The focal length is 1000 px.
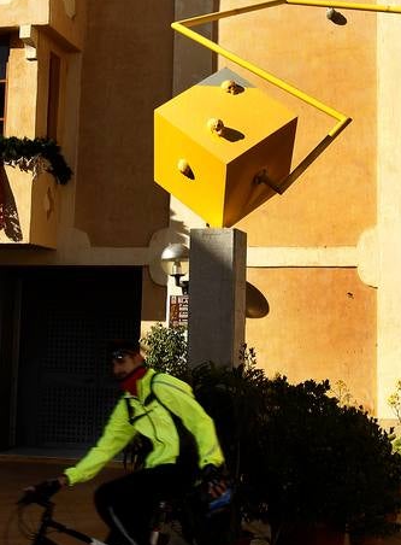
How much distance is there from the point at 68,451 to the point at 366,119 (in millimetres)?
6710

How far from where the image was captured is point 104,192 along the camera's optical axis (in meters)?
15.1

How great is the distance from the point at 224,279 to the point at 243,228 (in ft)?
17.7

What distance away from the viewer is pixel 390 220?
45.1 ft

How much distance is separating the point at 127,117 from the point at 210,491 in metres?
10.3

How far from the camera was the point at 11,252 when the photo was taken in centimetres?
1502

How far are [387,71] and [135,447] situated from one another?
8877 mm

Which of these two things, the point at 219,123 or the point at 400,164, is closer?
the point at 219,123

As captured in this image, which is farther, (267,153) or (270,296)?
(270,296)

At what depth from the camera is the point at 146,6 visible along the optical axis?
15108 millimetres

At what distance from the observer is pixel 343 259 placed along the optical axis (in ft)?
46.2

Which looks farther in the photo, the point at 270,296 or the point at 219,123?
the point at 270,296

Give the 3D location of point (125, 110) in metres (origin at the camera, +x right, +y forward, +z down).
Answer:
(-1.14, 15.06, -2.46)

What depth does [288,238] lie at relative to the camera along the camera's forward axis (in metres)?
14.3

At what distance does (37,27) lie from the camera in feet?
46.3

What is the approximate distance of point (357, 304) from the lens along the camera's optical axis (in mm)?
13986

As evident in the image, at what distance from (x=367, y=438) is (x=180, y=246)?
6.64 meters

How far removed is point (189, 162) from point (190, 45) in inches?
228

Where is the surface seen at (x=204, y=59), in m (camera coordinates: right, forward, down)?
(0.05, 14.79, -3.19)

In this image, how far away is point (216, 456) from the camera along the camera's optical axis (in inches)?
218

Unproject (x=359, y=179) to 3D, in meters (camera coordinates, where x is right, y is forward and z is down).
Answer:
(2.26, 14.13, -1.33)
